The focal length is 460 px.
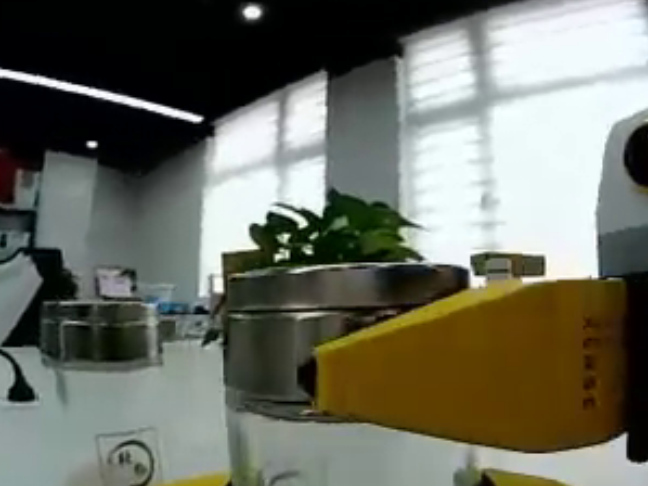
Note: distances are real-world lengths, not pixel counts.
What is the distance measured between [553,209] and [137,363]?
2.406 metres

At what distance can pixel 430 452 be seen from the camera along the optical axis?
7.6cm

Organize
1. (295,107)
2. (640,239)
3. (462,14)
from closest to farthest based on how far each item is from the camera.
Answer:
(640,239)
(462,14)
(295,107)

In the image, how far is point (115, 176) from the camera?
17.115 feet

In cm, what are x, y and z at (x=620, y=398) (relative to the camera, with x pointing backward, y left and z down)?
(-5.4, -4.4, 2.2)

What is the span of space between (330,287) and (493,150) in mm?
2622

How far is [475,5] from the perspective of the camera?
2580 mm

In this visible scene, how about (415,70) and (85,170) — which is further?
(85,170)

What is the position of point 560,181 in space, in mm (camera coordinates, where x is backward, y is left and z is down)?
(-2172, -1240, -346)

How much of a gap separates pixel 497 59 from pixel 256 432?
9.362 feet

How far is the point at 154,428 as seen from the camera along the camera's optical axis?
0.164 meters

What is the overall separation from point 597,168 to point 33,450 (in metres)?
2.456

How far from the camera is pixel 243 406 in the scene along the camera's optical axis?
0.083 meters

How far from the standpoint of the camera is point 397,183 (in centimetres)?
284.7

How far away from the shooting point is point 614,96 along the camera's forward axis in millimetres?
1970

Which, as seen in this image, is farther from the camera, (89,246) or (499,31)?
(89,246)

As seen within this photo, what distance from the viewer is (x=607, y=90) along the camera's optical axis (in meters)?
1.995

